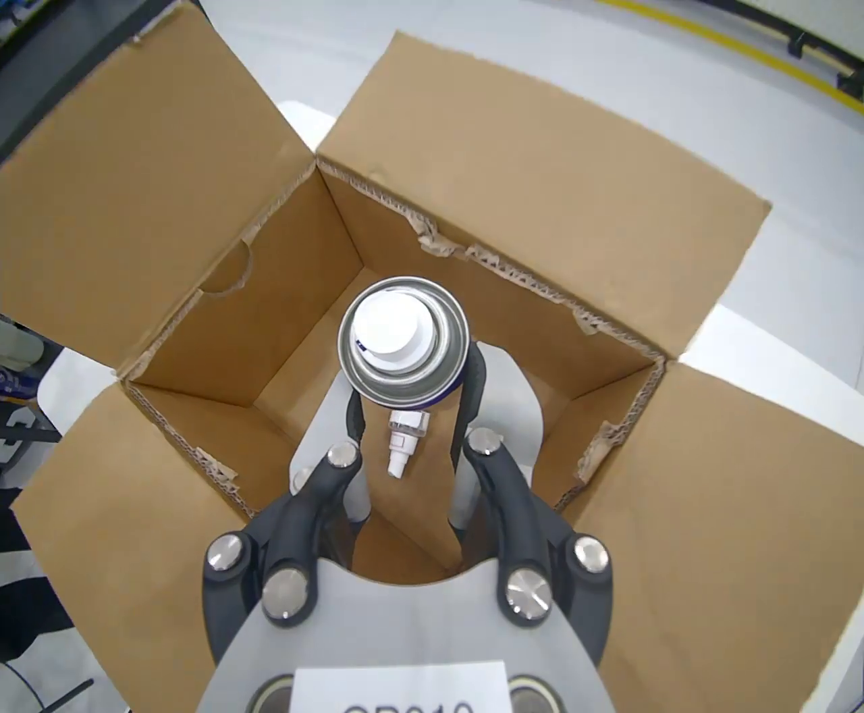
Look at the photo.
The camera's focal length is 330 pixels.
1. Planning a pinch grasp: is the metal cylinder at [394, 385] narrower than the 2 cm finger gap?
No.
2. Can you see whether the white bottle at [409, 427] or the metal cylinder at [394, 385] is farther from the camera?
white bottle
